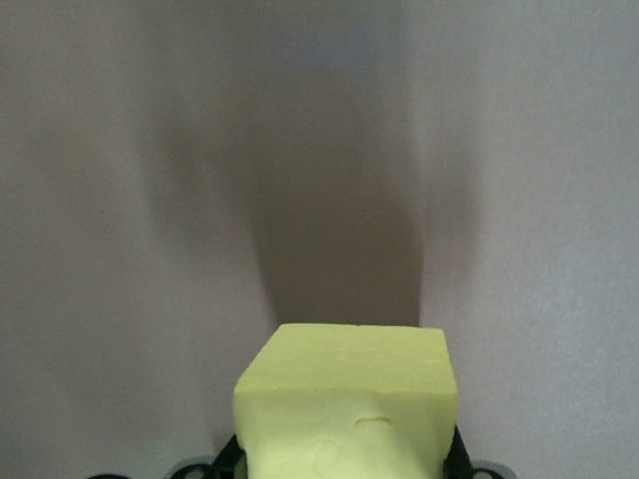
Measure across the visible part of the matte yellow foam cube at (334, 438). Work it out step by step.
True size ≈ 5.8 cm
Edges: (239, 438), (451, 438)
Size in the image = 451 - 239 = 212 px
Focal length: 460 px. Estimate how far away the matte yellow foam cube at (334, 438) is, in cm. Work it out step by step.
Distance from the camera = focal length * true size / size in the image = 460 * 5.8 / 212 = 12.6 cm
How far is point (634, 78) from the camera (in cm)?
16.9
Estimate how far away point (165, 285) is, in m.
0.226
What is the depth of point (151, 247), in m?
0.222
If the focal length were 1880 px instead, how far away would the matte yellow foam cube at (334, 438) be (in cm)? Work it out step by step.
Distance from the camera = focal length * true size / size in the image = 1880 * 5.8 / 212 = 51.4 cm
